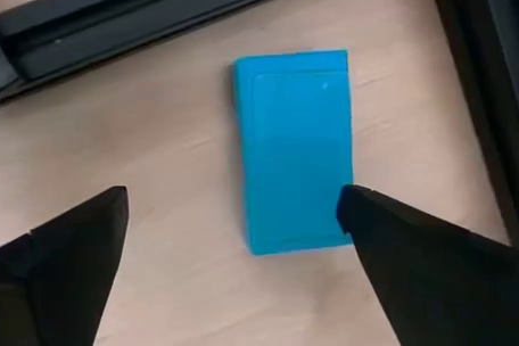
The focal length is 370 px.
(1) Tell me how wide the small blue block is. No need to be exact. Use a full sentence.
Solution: In reality, the small blue block is 0.04 m wide.
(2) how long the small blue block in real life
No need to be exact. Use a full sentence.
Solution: Along its longest axis, the small blue block measures 0.06 m.
